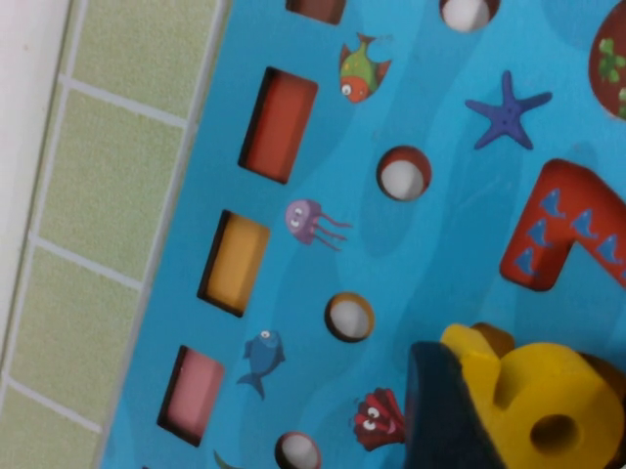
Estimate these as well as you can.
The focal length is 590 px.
From where this photo was taken, how far away is the surface at (528, 336)? In centimetres, please. Say it as you would aloud.
Fourteen centimetres.
What distance is the surface at (507, 97) from the camera at? In centimetres, please. Say it as you would aloud.
Thirteen centimetres.
The surface at (207, 207) — depth? In centimetres, please. Say it as you would aloud.
Seventeen centimetres.
